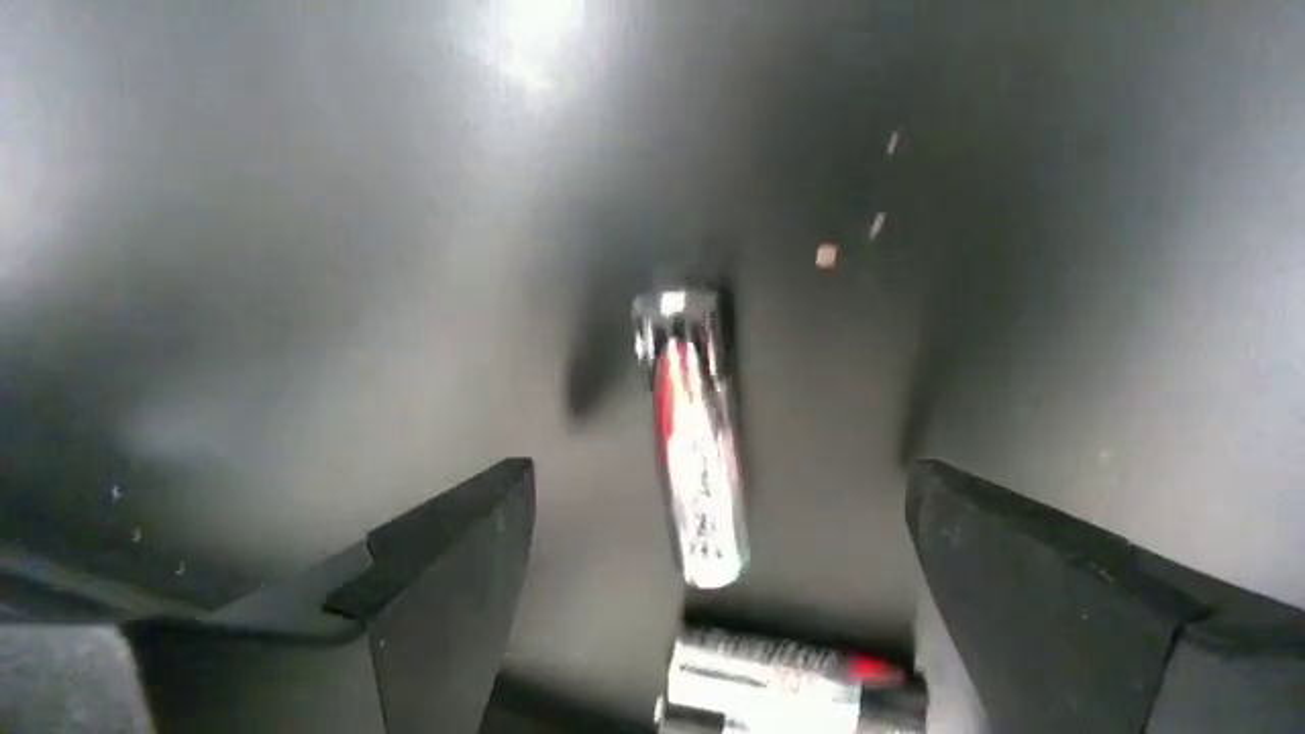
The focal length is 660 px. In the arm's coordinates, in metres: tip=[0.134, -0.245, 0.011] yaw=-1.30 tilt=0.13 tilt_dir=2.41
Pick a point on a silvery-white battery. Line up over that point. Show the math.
Silvery-white battery: pixel (677, 315)
Where the gripper would land: (720, 466)
Error right in the picture ~ -0.008 m
Error up in the picture ~ 0.026 m
Picture right, in the arm's axes = (cos(yaw), sin(yaw)) = (cos(-1.30), sin(-1.30)) = (0.267, -0.964)
Picture up, in the arm's axes = (-sin(yaw), cos(yaw)) = (0.964, 0.267)
Move = error right * picture right + error up * picture up = -0.008 * (0.267, -0.964) + 0.026 * (0.964, 0.267) = (0.023, 0.015) m
Target = tip + move = (0.134, -0.245) + (0.023, 0.015) = (0.157, -0.230) m
Distance to move = sqrt(0.023**2 + 0.015**2) = 0.027 m
Lined up before moving (within 0.02 m)? 0.027 >= 0.02, so no
